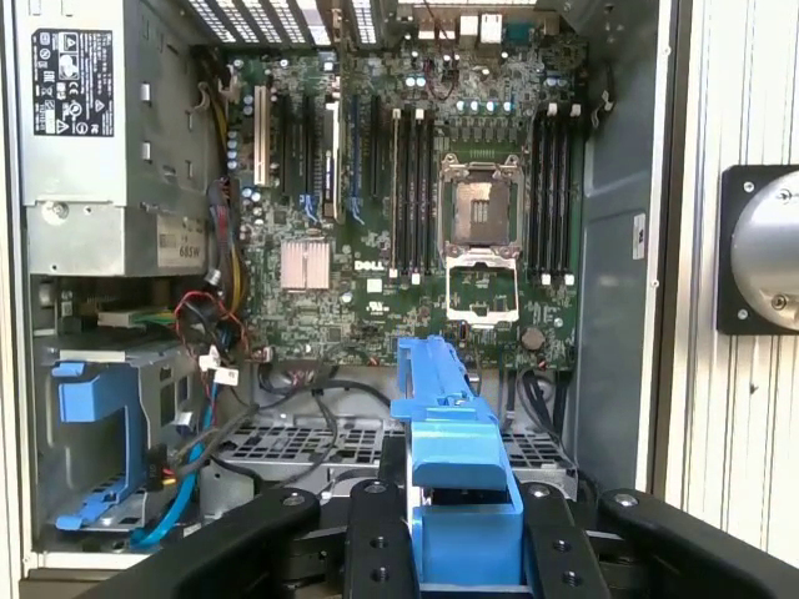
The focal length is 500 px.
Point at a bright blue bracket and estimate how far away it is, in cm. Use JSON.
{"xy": [467, 545], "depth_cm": 9.9}
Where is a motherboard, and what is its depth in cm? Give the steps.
Location: (408, 177)
Edge pixels: (238, 189), (580, 201)
Size in pixels = √((580 − 238)² + (201 − 189)²) = 342 px
True size ≈ 31.0 cm
Distance from the camera = focal length × true size ÷ size in pixels = 500 × 31.0 ÷ 342 = 45.3 cm
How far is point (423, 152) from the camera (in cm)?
44.5
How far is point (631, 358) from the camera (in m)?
0.337
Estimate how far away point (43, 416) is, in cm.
33.3
